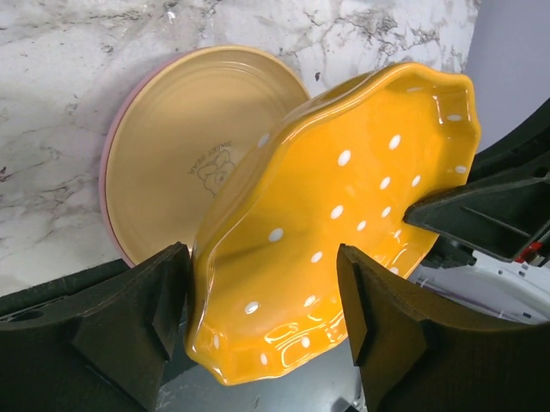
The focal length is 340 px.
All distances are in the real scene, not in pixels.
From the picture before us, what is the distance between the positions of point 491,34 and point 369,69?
1.271ft

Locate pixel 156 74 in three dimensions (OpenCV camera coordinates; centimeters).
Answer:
(-7.4, -8.4, 20.5)

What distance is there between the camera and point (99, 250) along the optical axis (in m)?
0.249

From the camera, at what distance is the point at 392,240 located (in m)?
0.239

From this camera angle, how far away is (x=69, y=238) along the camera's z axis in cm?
23.1

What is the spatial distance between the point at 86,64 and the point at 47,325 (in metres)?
0.200

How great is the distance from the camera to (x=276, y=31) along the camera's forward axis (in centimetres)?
30.3

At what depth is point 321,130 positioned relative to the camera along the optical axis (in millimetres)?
142

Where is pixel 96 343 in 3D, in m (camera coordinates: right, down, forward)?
(-0.039, 0.029, 0.071)

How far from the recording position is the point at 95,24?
0.205 meters

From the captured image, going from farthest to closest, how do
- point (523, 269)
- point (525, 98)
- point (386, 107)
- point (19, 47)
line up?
point (525, 98), point (523, 269), point (19, 47), point (386, 107)

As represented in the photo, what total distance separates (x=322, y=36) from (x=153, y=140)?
0.217 m

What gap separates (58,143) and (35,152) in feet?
0.043

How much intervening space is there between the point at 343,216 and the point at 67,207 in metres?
0.182

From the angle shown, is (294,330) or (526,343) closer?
(526,343)

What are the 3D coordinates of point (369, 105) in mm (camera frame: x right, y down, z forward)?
(41, -47, 150)

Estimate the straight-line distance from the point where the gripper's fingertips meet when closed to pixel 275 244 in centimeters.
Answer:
1.6

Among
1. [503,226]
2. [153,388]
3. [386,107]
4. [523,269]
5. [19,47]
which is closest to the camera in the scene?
[153,388]

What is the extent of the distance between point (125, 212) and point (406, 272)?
0.208 m

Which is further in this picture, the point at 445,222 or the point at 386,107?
the point at 445,222

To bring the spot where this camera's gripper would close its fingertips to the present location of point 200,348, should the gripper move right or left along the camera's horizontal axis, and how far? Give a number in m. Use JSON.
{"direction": "left", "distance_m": 0.027}

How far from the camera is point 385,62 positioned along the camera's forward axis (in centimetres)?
44.4

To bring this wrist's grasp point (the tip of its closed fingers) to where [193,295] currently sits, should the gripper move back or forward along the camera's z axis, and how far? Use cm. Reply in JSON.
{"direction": "back", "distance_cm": 1.9}

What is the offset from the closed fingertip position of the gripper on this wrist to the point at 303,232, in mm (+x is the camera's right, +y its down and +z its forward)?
(20, -8, 24)

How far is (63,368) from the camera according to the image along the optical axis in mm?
60

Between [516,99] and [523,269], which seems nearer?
[523,269]

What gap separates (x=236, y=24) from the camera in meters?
0.273
